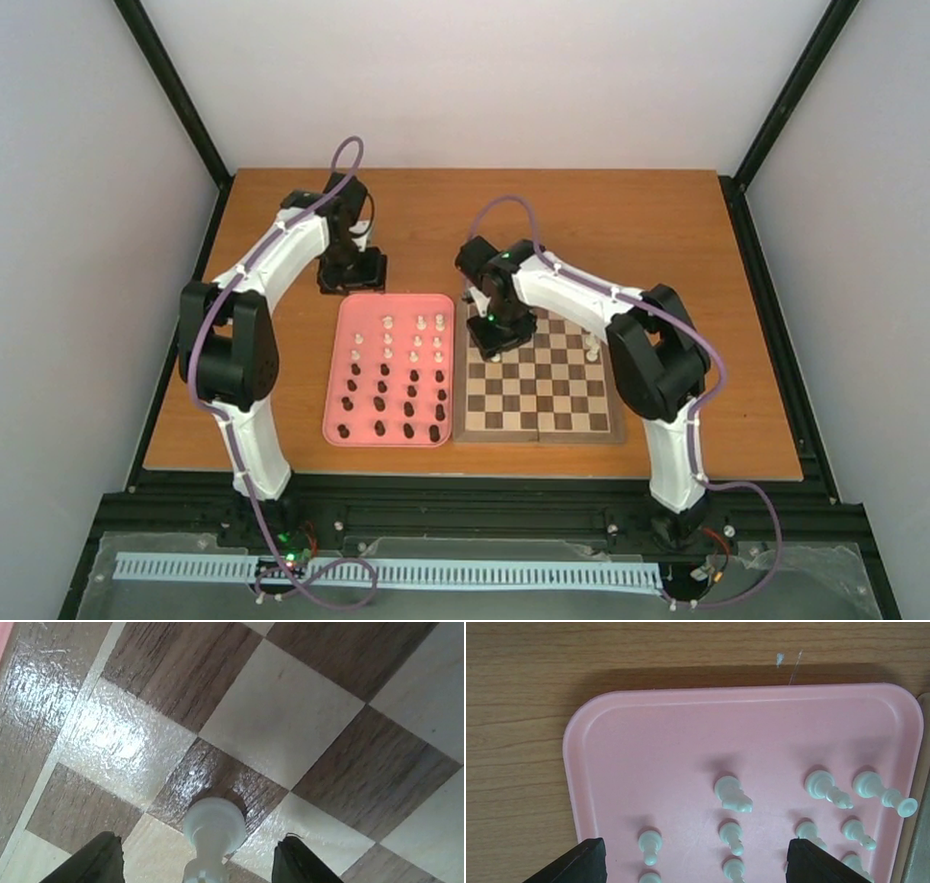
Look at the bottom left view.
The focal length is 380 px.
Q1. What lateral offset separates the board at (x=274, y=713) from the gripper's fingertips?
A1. right by 1.8 centimeters

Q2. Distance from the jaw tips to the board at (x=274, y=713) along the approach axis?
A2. 1.5 centimeters

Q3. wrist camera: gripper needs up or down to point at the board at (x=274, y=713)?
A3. up

